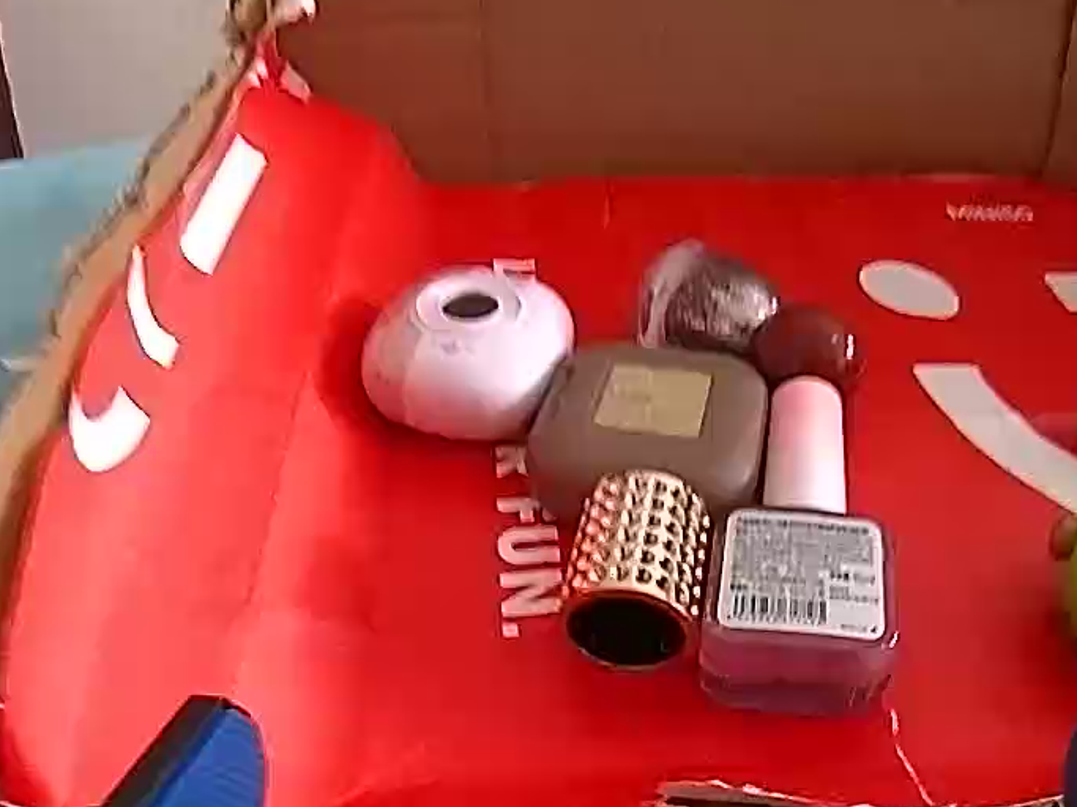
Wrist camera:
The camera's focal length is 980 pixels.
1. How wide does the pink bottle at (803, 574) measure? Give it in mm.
32 millimetres
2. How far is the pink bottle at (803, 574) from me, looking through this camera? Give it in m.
0.172 metres
